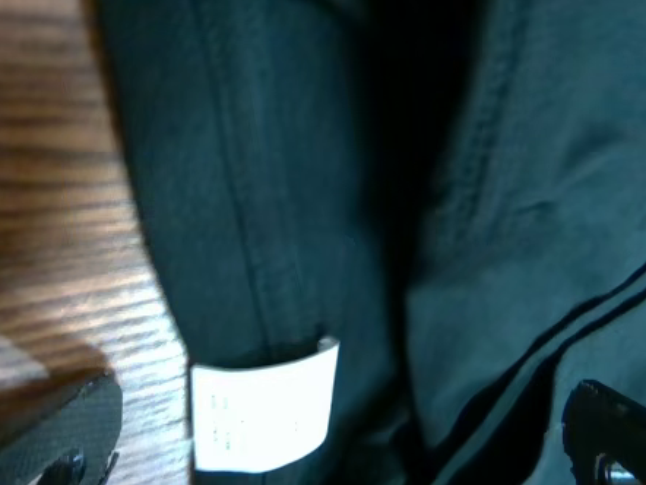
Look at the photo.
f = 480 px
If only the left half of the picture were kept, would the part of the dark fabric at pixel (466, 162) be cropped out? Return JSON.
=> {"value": "yes"}
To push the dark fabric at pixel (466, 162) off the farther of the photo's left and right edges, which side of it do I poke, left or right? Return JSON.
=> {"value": "right"}
